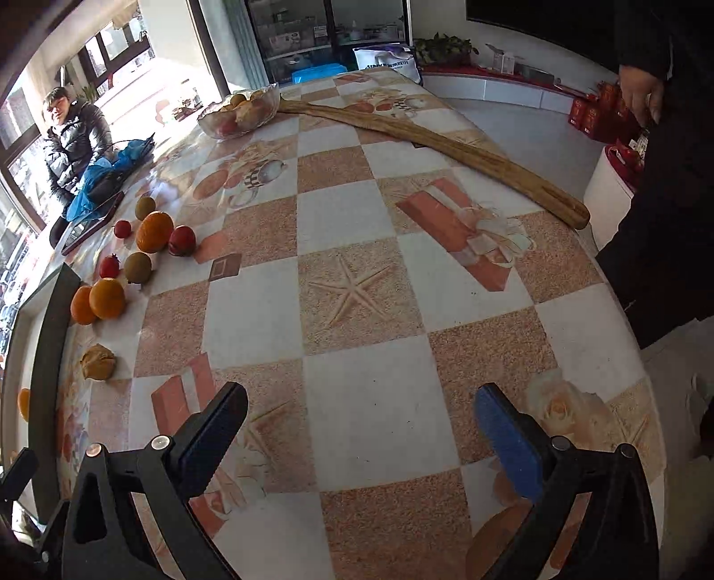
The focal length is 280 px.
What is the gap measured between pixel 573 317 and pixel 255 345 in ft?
0.582

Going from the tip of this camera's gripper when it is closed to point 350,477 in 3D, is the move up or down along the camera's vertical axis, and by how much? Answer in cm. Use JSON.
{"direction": "down", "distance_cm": 3.8}

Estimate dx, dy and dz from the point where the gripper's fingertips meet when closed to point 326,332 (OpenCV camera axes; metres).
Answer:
(-0.018, -0.022, 0.009)

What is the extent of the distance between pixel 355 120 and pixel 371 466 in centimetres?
30.5

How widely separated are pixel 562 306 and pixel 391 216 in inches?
4.78

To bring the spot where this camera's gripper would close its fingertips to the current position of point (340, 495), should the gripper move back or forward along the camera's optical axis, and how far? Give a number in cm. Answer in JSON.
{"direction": "back", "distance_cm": 3.2}

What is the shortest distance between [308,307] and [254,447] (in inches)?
3.10

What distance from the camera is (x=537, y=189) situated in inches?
6.28

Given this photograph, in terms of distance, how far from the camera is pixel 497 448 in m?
0.082

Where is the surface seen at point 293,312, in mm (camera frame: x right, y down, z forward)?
(-36, 5, 146)

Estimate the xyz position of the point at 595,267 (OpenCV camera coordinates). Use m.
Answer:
(0.156, -0.025, 0.132)

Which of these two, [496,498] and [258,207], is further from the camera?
[258,207]

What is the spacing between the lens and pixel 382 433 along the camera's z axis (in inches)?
4.35

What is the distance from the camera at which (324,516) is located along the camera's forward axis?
3.64 inches

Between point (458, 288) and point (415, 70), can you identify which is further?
point (415, 70)

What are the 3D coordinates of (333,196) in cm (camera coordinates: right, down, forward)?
(-2.0, -8.0, 19.3)

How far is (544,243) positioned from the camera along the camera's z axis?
147 millimetres

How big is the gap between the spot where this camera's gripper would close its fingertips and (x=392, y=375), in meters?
0.015

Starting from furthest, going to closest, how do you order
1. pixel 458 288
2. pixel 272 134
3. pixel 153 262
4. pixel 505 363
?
1. pixel 272 134
2. pixel 153 262
3. pixel 458 288
4. pixel 505 363

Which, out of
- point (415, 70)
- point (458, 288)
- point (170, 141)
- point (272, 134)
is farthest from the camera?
point (415, 70)

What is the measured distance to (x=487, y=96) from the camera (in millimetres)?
1404

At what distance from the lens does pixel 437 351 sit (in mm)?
127

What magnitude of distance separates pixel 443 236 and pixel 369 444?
12.5 cm

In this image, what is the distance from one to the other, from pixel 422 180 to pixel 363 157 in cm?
6.3

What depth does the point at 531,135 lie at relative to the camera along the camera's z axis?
1.259 m

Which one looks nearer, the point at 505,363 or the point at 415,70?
the point at 505,363

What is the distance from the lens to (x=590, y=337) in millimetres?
113
